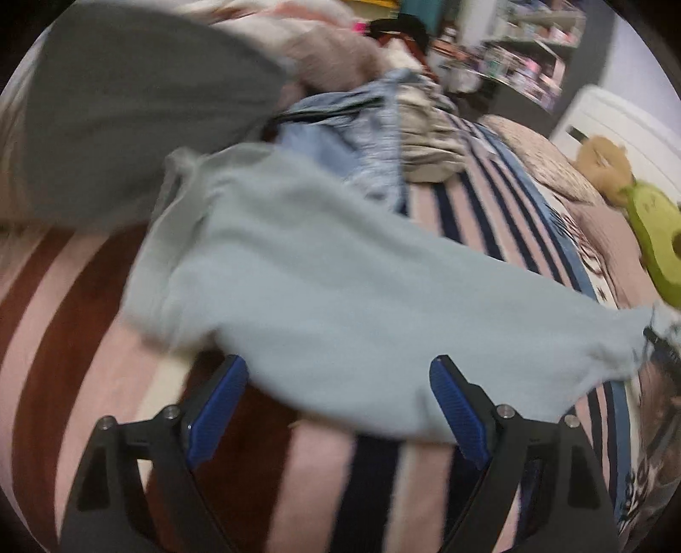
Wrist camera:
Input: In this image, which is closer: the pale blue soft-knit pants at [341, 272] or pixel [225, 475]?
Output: pixel [225, 475]
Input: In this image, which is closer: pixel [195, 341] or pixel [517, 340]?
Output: pixel [195, 341]
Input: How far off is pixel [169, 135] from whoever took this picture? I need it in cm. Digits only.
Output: 17.1
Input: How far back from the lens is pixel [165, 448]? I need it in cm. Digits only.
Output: 5.0
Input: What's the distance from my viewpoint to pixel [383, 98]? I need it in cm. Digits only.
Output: 27.9
